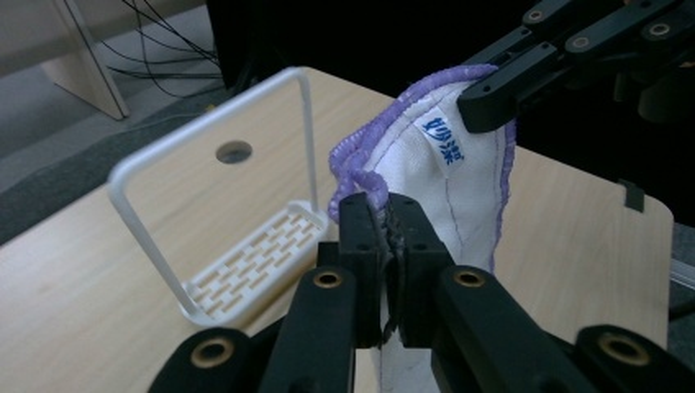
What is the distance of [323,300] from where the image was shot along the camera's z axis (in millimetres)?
63

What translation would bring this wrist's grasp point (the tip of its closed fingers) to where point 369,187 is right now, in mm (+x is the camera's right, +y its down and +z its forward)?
(-2, -11, 6)

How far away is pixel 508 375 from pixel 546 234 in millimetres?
419

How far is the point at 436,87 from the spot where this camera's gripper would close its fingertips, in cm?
6.9

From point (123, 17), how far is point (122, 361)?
1.536 m

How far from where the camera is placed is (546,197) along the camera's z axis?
1.463 ft

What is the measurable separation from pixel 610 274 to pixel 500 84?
0.343m

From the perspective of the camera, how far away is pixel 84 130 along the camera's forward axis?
148.5 cm

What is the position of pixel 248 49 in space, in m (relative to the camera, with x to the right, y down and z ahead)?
(-0.391, -0.580, 1.398)

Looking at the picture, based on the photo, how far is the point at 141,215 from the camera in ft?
1.333

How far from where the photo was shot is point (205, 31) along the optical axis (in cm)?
209.3

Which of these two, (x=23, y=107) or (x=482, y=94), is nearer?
(x=482, y=94)

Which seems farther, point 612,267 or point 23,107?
point 23,107

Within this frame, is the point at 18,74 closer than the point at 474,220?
No

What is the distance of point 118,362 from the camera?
29.8cm

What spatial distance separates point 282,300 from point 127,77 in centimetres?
190.8

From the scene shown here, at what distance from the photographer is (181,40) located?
80.95 inches

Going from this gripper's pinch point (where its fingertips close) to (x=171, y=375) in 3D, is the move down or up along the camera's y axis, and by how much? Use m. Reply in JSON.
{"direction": "down", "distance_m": 0.018}

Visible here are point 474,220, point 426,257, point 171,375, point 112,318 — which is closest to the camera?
point 171,375

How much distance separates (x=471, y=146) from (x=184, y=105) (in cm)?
172.8

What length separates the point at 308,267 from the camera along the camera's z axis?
0.366 m

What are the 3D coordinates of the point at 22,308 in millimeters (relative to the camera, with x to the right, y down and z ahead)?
(-301, 104, 327)

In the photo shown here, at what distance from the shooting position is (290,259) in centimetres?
34.7

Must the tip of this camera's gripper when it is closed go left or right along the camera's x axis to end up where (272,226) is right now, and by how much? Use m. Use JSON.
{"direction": "left", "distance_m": 0.090}

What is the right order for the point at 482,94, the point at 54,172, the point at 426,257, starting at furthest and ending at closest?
the point at 54,172
the point at 482,94
the point at 426,257

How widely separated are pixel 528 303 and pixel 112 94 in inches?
66.06

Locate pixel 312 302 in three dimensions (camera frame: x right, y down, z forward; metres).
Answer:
(-0.006, 0.019, 0.063)
